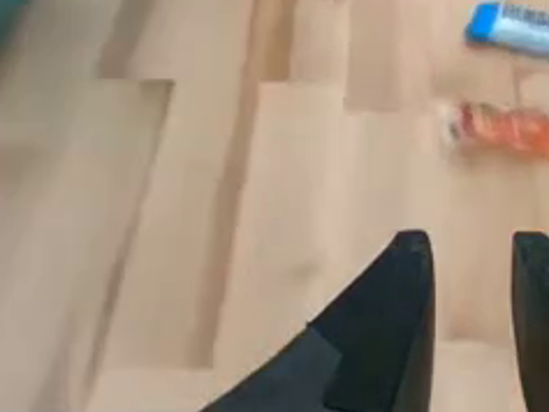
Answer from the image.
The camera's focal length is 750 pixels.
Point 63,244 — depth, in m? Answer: Around 0.342 metres
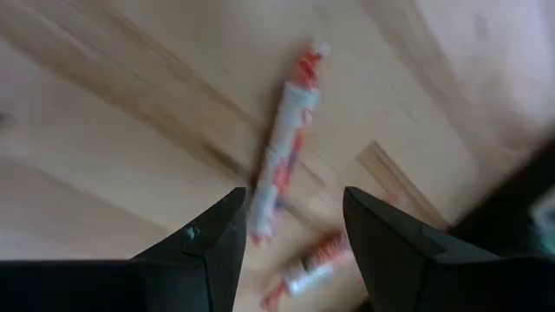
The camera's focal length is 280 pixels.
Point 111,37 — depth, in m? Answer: Around 0.083 metres
